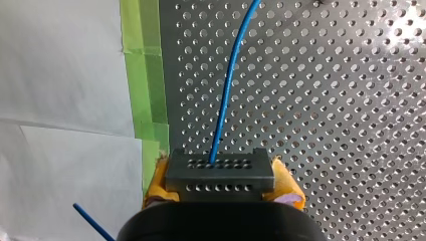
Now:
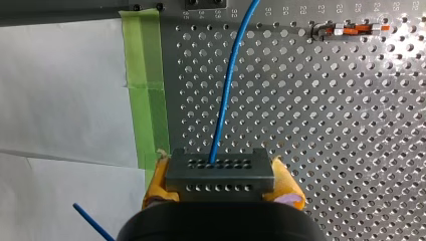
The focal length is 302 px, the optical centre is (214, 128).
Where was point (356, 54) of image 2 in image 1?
[364, 19]
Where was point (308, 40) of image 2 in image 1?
[315, 3]
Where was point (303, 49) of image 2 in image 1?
[309, 13]
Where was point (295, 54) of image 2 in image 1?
[301, 18]
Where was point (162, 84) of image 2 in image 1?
[159, 49]
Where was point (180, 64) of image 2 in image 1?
[179, 28]
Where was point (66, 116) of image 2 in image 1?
[60, 83]
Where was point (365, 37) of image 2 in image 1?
[374, 1]
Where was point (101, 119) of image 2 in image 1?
[96, 86]
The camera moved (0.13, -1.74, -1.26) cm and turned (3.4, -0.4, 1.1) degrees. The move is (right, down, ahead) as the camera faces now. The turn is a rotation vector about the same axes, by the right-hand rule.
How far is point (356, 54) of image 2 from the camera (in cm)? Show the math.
Same point in image 1: (364, 19)
Lens distortion: small
Corrected for the turn = (364, 19) rotated by (-3.4, 0.4, -1.1) degrees = (362, 36)
Parallax in y = 36 - 54 = -18 px
Pixels from centre = 36 - 128 = -92 px
Depth = (focal length × move down - pixels from centre × move ahead) / parallax = (302 × (-1.74) - (-92) × (-1.26)) / (-18) = (-525.48 - 115.92) / (-18) = -641.4 / (-18) = 35.6 cm
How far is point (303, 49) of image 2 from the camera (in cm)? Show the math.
Same point in image 1: (309, 13)
Lens distortion: small
Corrected for the turn = (309, 13) rotated by (-3.4, 0.4, -1.1) degrees = (307, 31)
Parallax in y = 31 - 49 = -18 px
Pixels from centre = 31 - 128 = -97 px
Depth = (focal length × move down - pixels from centre × move ahead) / parallax = (302 × (-1.74) - (-97) × (-1.26)) / (-18) = (-525.48 - 122.22) / (-18) = -647.7 / (-18) = 36.0 cm
